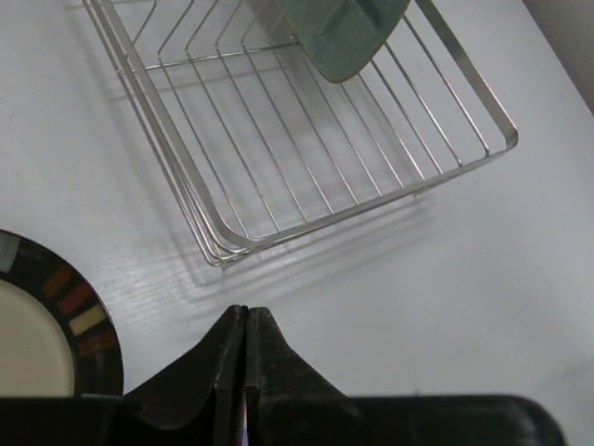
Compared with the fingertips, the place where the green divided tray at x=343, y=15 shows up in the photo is higher.
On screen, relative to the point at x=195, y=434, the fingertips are higher.
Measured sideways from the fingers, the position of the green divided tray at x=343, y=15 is 8.0cm to the right.
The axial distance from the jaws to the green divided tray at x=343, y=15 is 37.9cm.
